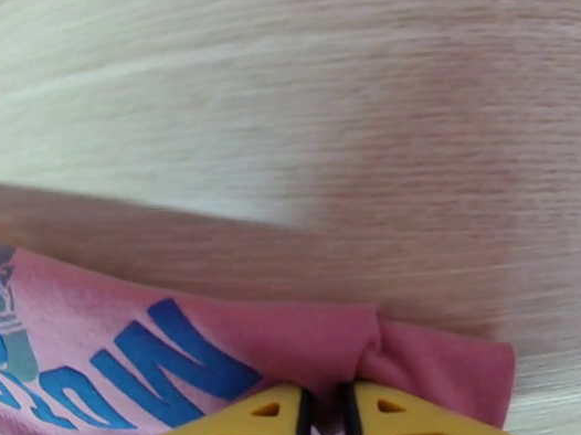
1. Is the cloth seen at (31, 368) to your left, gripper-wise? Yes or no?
Yes.
